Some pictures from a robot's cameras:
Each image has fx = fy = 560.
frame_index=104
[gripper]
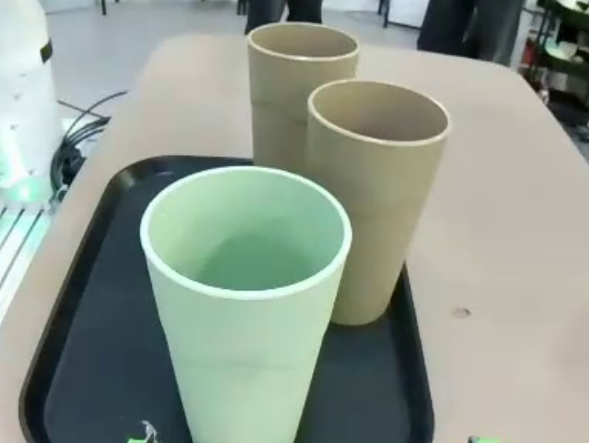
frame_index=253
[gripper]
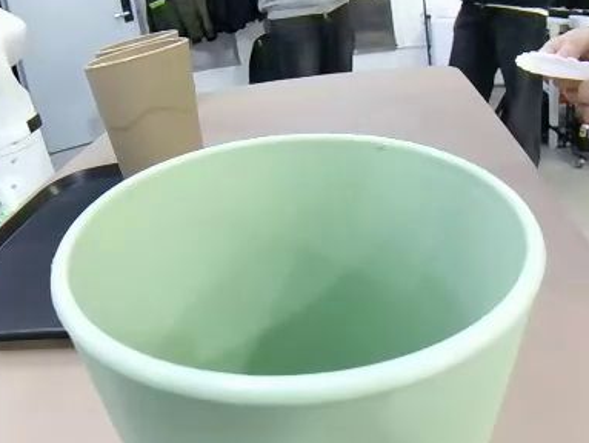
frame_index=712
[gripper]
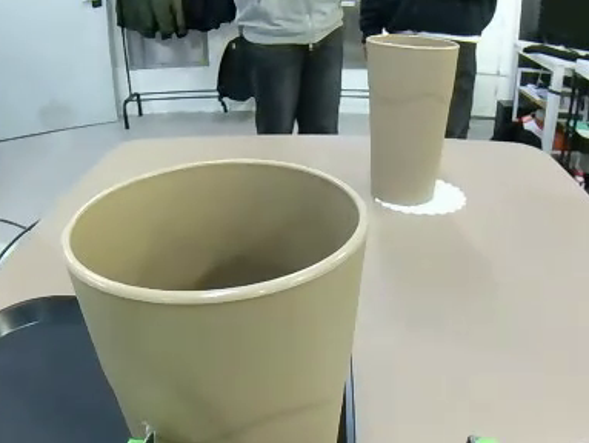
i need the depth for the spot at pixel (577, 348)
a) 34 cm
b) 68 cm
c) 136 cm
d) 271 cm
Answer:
a
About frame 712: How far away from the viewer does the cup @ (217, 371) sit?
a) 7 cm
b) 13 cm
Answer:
b
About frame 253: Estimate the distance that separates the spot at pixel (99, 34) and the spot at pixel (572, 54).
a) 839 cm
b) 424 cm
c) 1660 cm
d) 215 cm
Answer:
b
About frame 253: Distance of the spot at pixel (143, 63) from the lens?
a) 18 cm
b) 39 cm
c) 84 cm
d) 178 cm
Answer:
b
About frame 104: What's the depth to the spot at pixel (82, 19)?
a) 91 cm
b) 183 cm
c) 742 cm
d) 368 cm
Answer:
d
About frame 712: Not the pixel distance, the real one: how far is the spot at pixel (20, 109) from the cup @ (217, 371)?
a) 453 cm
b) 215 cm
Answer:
a
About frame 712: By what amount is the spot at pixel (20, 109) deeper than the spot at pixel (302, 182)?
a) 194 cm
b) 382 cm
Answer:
b
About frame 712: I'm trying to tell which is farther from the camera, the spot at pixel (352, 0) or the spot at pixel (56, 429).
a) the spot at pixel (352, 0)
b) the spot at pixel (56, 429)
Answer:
a
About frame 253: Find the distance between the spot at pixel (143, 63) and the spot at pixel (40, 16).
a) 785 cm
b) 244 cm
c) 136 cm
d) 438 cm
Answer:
d
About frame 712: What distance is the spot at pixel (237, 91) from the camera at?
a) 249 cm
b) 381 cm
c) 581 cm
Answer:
b
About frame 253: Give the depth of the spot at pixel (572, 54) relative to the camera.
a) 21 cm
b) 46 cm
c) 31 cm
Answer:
b
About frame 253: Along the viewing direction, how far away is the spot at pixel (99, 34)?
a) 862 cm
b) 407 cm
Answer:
b
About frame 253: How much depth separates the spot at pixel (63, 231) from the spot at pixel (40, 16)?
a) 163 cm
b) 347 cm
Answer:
b
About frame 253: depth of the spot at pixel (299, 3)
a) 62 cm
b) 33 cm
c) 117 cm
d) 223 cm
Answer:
d
